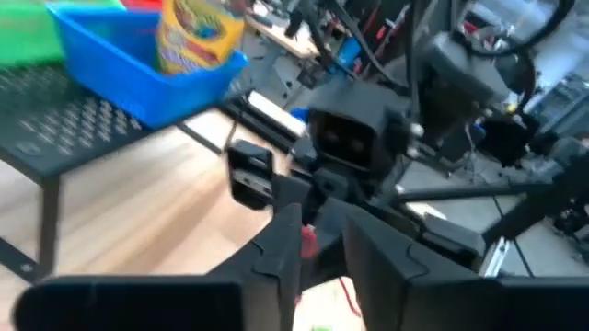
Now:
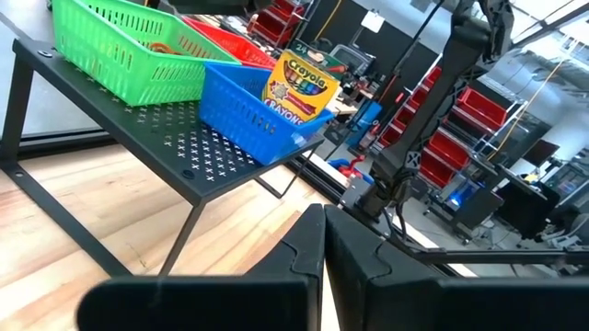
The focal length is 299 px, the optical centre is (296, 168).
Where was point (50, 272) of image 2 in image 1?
out of view
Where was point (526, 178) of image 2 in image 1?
[508, 108]
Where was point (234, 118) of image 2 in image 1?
[105, 77]
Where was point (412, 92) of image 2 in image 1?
[394, 24]
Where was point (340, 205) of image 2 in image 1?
[289, 155]
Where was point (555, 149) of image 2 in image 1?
[539, 75]
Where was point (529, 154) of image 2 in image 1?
[514, 82]
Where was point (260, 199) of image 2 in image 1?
[198, 158]
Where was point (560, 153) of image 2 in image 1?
[545, 79]
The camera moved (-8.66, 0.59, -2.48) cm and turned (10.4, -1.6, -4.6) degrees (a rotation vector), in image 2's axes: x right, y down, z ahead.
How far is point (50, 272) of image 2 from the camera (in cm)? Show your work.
Same point in image 1: out of view, so can't triangulate
Estimated depth ~ 24.7 cm
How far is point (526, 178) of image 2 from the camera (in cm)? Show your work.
Same point in image 1: (508, 108)
Lens distortion: small
With the camera's turn undone = (508, 108) rotated by (-10.4, 1.6, 4.6) degrees = (520, 180)
Disparity in x = 520 - 526 = -6 px, too small to triangulate
Estimated depth ~ 343.7 cm
